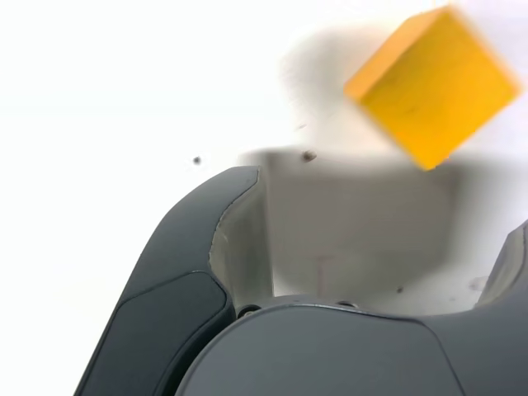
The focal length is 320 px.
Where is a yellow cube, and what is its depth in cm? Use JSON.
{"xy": [433, 82], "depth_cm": 11.1}
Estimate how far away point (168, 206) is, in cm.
18.2
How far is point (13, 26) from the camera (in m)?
0.151
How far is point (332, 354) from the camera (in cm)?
5.3
